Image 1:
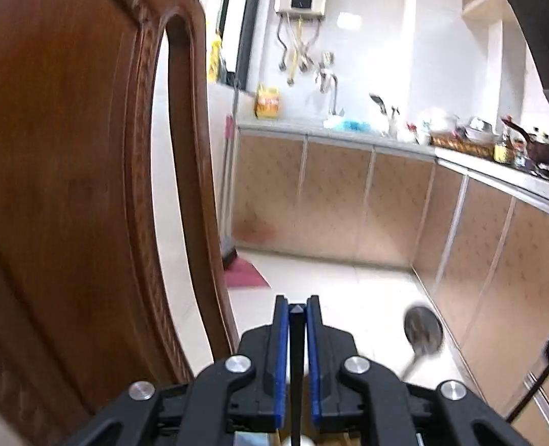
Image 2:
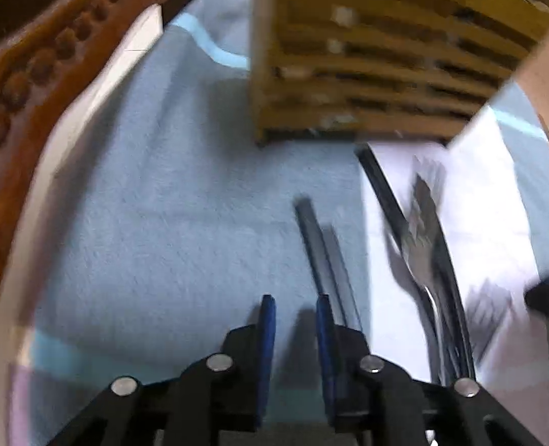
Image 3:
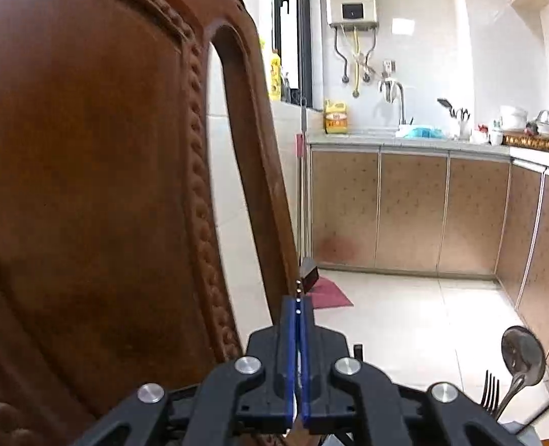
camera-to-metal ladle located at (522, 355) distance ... 204 millimeters.
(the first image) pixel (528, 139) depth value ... 941 millimeters.
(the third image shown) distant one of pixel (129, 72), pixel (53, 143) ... Pixel (129, 72).
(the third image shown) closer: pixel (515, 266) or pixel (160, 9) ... Pixel (160, 9).
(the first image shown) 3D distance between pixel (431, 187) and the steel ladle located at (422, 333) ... 1572 millimeters.
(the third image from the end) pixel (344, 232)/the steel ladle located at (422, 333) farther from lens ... Pixel (344, 232).
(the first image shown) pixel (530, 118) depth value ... 1308 millimeters.
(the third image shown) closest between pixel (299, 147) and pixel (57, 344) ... Pixel (57, 344).
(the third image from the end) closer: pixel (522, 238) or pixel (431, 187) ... Pixel (522, 238).
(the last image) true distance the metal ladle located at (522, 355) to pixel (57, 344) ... 344 millimeters.
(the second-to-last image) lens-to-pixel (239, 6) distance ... 223 millimeters.
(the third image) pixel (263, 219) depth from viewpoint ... 277 millimeters.
